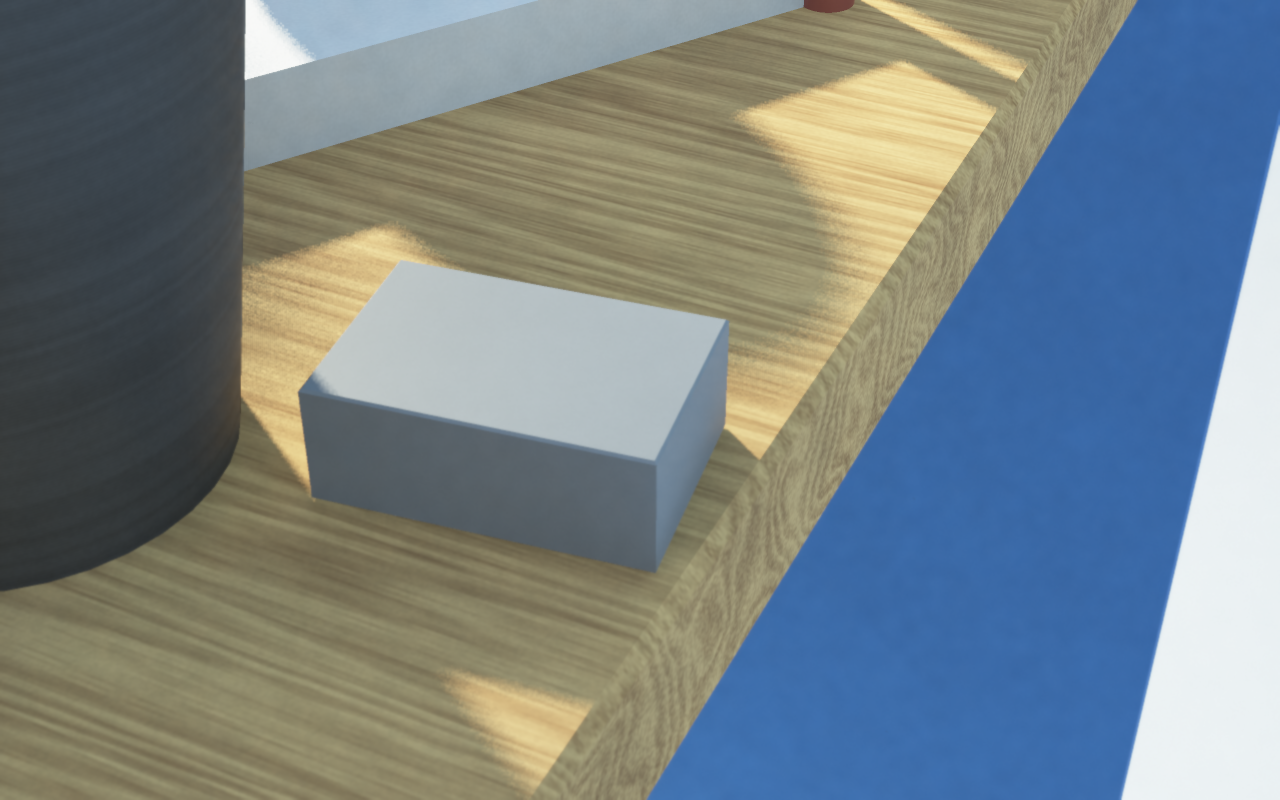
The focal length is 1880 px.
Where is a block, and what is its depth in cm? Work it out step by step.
Pixel: (519, 412)
Opposite edges: (319, 364), (712, 451)
Size in the image = √((712 - 319)² + (451 - 364)²) = 403 px
Physical size ≈ 5.5 cm
Depth = focal length × physical size / size in the image = 1880 × 5.5 / 403 = 25.7 cm
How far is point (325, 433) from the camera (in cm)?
25.2
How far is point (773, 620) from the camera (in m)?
1.126
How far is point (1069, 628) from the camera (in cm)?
102.8
